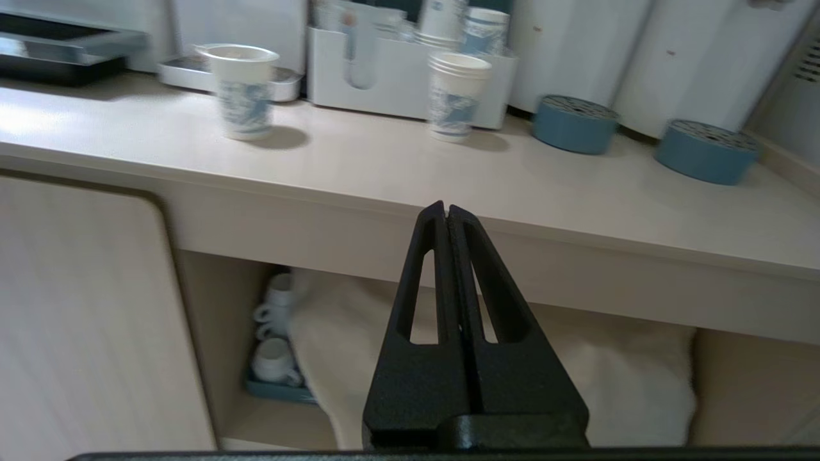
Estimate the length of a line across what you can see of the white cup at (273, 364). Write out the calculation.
True span ~ 8.1 cm
Opposite edges: (263, 340), (281, 383)
Apparent span = sqrt((281 - 263)**2 + (383 - 340)**2) = 47 px
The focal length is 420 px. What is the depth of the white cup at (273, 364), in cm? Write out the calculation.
Depth = focal length * true span / apparent span = 420 * 8.1 / 47 = 72.4 cm
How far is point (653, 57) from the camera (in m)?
0.63
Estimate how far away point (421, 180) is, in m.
0.45
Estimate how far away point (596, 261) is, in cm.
42.5
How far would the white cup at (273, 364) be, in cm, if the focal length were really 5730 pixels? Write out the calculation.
Depth = focal length * true span / apparent span = 5730 * 8.1 / 47 = 987.5 cm
